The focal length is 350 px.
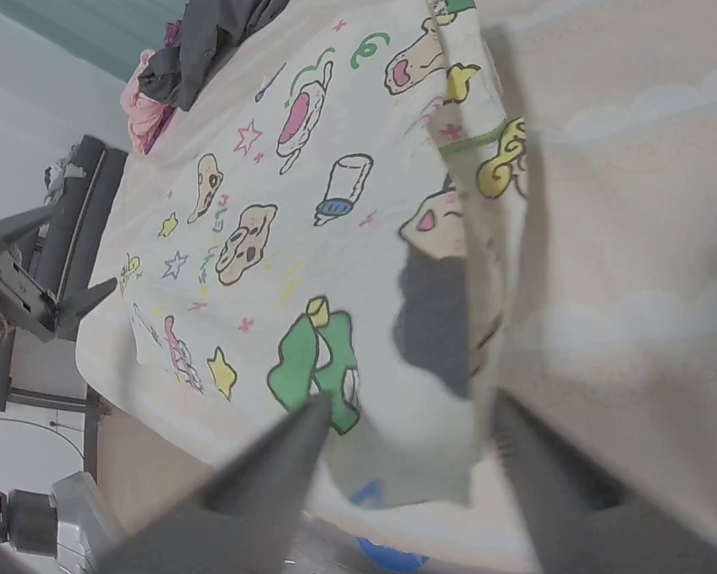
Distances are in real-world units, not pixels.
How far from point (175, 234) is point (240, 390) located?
15.9cm

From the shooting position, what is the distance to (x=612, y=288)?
9.0cm

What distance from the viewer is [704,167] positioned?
7.3 cm

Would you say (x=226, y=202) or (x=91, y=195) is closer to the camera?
(x=226, y=202)

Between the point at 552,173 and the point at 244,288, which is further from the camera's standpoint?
the point at 244,288

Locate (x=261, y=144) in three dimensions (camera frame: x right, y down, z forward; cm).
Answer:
(-6.0, -8.2, 19.4)

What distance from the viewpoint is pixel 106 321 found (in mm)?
489

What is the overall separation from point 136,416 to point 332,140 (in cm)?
35.4

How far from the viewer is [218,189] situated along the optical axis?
21.7cm

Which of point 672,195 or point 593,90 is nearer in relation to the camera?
point 672,195

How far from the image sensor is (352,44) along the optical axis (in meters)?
0.15

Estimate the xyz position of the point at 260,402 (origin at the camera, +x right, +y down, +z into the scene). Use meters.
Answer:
(-0.042, 0.050, 0.147)

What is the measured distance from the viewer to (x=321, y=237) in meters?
0.15

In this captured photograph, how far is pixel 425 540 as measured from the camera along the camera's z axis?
0.411ft

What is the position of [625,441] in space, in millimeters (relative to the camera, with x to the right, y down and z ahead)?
(78, 51, 85)

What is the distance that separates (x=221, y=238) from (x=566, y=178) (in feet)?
0.64

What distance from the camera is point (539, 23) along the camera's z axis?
0.397ft

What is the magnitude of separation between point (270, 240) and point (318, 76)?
94 millimetres

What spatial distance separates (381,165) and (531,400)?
10.9 cm

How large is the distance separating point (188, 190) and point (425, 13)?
0.23 m

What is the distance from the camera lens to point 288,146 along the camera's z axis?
17.7 centimetres

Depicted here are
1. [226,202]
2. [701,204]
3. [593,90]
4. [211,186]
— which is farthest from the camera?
[211,186]

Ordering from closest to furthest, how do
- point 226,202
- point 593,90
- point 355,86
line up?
point 593,90
point 355,86
point 226,202
